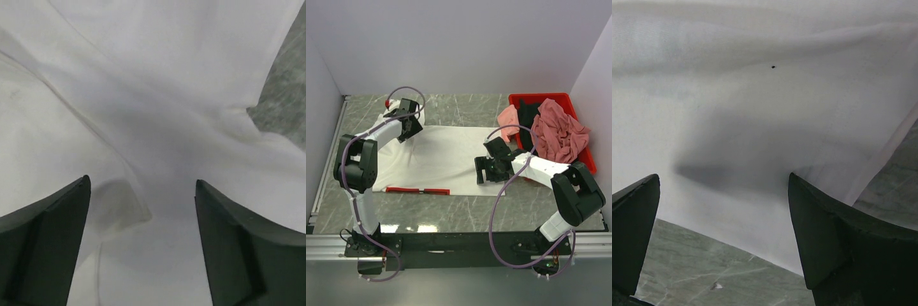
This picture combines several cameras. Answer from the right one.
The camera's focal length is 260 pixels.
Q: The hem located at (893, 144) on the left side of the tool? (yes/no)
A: no
